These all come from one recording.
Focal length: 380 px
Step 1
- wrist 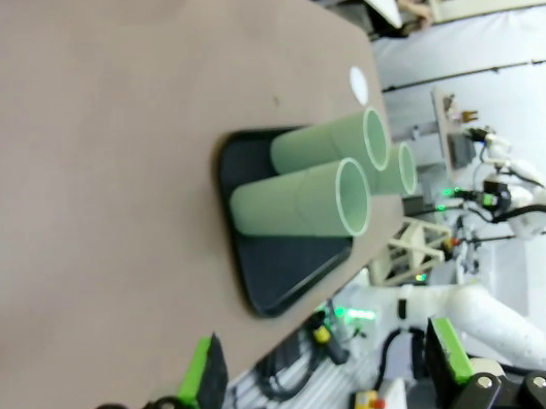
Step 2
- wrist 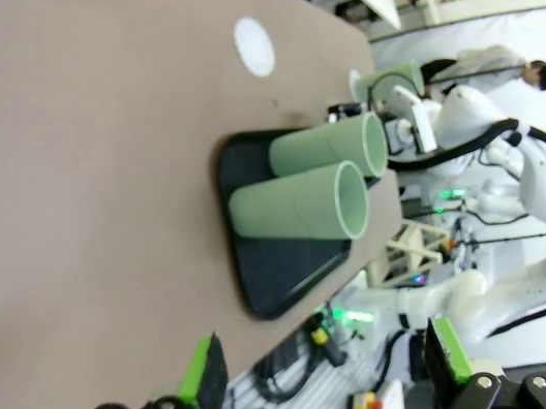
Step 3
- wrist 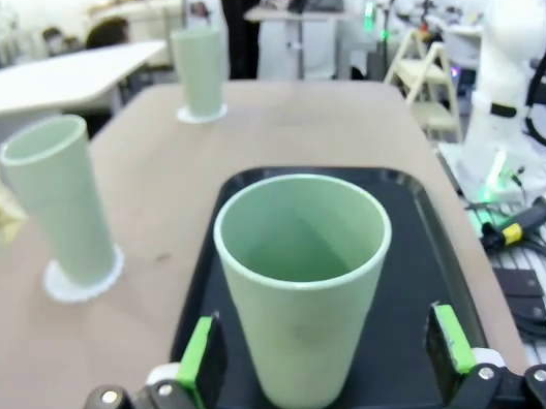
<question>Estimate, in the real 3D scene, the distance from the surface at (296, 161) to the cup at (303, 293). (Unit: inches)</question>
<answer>16.0</answer>
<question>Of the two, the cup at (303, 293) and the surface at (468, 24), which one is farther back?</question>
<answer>surface at (468, 24)</answer>
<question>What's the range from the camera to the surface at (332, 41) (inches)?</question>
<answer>93.5</answer>
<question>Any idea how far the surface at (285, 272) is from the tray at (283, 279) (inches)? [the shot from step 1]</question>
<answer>0.5</answer>
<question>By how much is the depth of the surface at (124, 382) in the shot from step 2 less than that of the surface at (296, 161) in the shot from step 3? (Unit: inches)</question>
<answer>8.6</answer>
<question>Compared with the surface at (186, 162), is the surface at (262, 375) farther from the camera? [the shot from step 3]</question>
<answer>No.</answer>
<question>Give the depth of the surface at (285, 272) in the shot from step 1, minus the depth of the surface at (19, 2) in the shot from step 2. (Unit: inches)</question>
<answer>12.0</answer>
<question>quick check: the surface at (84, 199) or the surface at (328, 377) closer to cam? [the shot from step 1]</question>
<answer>surface at (84, 199)</answer>
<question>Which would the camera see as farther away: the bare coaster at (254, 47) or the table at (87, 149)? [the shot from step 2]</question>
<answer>bare coaster</answer>
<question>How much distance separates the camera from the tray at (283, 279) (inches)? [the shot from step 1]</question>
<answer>22.0</answer>
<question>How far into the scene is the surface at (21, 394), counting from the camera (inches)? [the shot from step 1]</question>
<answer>9.4</answer>
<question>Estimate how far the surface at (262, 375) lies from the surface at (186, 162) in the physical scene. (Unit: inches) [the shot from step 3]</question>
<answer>15.3</answer>
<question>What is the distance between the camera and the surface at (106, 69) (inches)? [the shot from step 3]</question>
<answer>42.6</answer>
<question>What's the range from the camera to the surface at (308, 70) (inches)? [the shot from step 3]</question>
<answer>99.7</answer>
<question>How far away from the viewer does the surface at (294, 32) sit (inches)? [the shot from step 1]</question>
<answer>26.2</answer>
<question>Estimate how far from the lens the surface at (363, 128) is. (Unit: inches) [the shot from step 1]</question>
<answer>18.2</answer>
